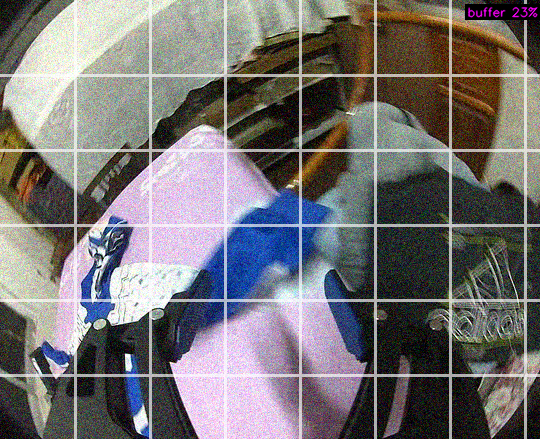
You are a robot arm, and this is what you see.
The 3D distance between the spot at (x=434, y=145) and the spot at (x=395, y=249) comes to 21.0 cm.
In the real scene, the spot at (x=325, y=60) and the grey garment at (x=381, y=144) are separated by 110.5 cm, point to point.
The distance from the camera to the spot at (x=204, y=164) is 42.5 cm.
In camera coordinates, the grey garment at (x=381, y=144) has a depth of 26.3 cm.
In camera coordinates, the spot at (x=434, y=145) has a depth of 25.0 cm.
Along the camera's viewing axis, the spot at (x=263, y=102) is 108.3 cm out.
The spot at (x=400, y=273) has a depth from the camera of 20.4 cm.
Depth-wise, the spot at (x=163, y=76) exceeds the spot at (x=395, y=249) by 56.0 cm.
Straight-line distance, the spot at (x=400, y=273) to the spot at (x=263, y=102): 117.5 cm.
